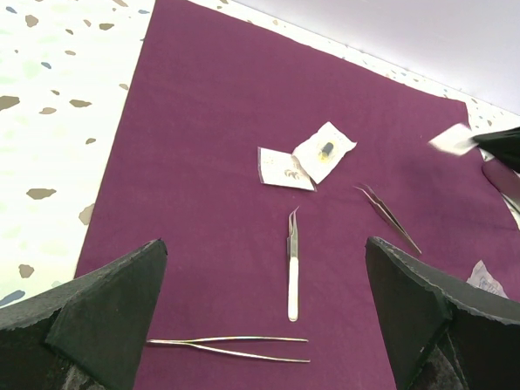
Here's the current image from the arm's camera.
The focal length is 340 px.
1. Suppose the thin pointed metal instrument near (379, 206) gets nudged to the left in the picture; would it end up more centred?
yes
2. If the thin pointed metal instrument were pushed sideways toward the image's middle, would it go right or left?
left
